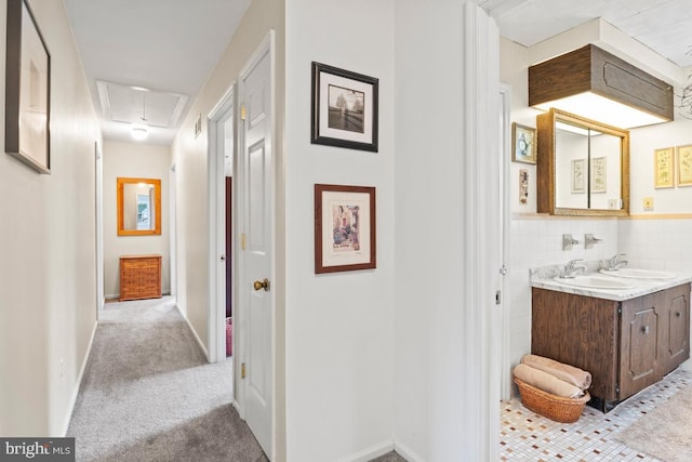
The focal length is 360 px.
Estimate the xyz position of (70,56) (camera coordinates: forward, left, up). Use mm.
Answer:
(2486, 1894, 1198)

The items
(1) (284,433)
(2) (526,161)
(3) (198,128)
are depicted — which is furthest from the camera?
(3) (198,128)

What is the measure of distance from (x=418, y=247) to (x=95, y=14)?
248 cm

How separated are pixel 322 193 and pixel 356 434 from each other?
1246 mm

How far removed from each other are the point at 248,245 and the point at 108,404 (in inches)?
59.9

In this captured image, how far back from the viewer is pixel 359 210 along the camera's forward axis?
6.18 ft

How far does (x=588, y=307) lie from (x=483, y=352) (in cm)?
133

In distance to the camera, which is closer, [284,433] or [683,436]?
[284,433]

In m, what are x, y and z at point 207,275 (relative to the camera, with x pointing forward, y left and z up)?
(3.25, 1.25, -0.40)

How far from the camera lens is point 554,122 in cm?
266

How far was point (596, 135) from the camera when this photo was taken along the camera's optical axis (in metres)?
3.10

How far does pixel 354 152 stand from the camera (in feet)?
6.10

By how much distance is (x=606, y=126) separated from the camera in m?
3.16

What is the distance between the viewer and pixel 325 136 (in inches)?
68.9

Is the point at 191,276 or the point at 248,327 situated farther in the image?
the point at 191,276

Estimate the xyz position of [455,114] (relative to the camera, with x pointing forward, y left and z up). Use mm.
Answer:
(1643, -499, 531)

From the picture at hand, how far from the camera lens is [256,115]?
2.05 m

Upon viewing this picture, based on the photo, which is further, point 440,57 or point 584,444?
point 584,444

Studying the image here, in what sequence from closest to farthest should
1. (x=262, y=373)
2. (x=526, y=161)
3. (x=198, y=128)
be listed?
(x=262, y=373)
(x=526, y=161)
(x=198, y=128)

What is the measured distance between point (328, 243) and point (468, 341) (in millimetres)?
779

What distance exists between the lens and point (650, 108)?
9.31 ft

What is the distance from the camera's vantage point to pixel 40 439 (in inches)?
59.2

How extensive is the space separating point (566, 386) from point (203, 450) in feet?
7.18
